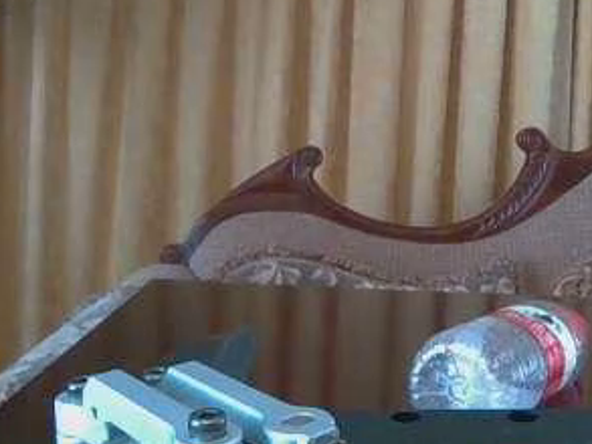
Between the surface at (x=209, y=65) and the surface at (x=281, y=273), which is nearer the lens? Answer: surface at (x=281, y=273)
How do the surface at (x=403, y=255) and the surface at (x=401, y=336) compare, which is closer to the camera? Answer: surface at (x=401, y=336)
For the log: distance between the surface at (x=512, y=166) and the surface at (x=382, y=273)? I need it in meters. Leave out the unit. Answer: 0.79
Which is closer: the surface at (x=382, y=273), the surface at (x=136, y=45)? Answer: surface at (x=382, y=273)
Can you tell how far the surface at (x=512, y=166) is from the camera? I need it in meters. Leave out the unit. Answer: 2.42
